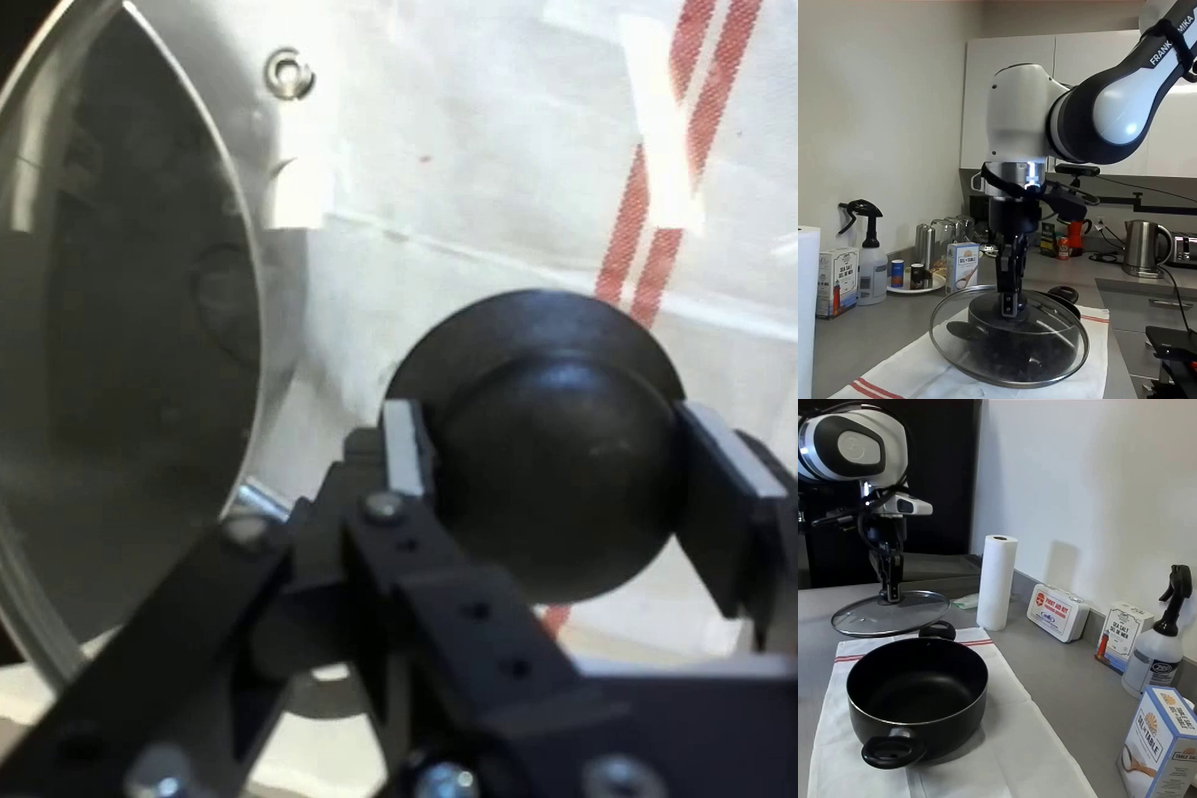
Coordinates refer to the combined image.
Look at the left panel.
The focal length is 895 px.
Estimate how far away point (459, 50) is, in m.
0.321
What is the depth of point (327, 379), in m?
0.367
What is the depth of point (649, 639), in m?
0.384
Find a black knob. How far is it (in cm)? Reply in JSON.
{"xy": [564, 486], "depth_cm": 15.4}
